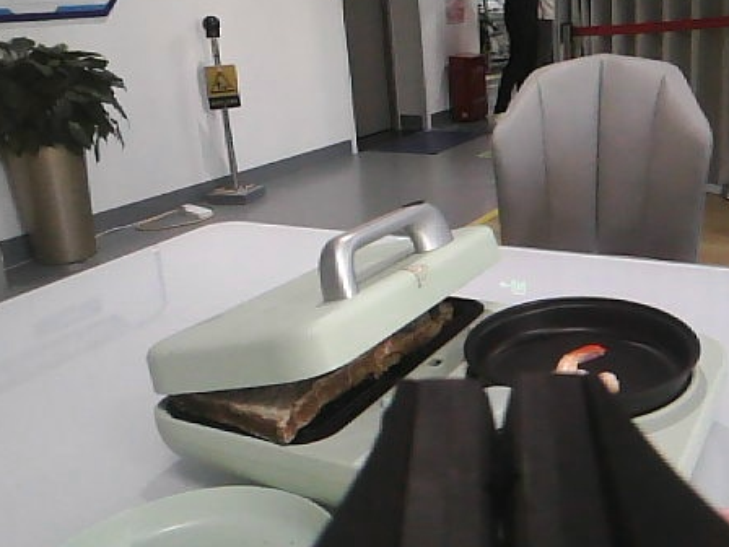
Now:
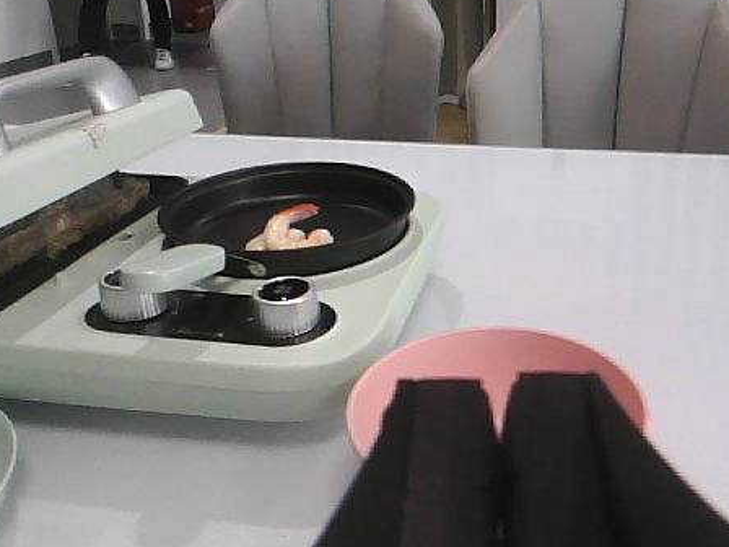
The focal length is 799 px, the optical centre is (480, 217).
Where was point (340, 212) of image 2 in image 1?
[625, 352]
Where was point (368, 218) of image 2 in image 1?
[653, 363]
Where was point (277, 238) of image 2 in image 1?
hidden
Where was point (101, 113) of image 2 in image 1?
[423, 252]
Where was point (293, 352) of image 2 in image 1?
hidden
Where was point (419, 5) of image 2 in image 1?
[689, 110]
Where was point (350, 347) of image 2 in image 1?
hidden
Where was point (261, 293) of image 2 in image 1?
hidden
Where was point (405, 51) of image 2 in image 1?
[673, 154]
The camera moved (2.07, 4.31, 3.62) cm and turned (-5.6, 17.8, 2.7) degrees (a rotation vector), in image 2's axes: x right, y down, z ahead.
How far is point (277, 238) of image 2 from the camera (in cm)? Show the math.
Same point in image 1: hidden, so can't triangulate
Estimated depth ≈ 49.1 cm
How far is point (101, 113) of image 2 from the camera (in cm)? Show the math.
Same point in image 1: (423, 252)
Lens distortion: small
Without the rotation = (423, 252) rotated by (5.6, -17.8, -2.7) degrees = (159, 182)
Parallax in y = 182 − 113 = 69 px
Pixels from centre = 182 − 217 = -35 px
Depth = (focal length × move down − pixels from centre × move ahead) ÷ parallax = (799 × 4.31 − (-35) × 3.62) ÷ 69 = (3443.69 − (-126.7)) ÷ 69 = 3570.39 ÷ 69 = 51.7 cm
